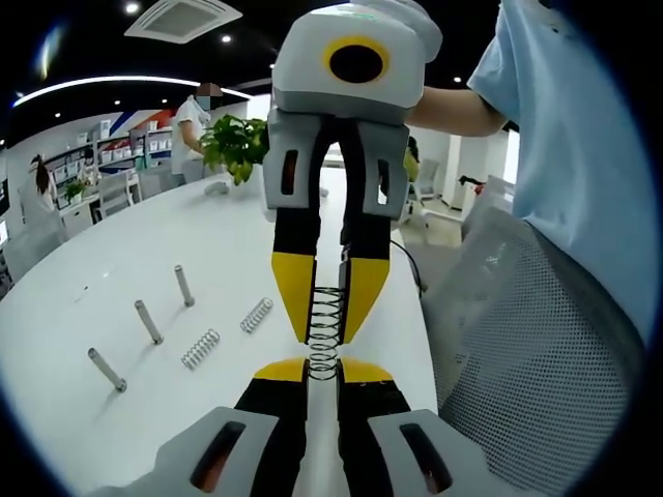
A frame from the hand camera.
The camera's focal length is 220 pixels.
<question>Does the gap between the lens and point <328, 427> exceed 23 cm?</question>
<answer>No.</answer>
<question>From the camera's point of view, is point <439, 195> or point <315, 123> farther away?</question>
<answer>point <439, 195></answer>
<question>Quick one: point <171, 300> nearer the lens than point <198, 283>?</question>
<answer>Yes.</answer>
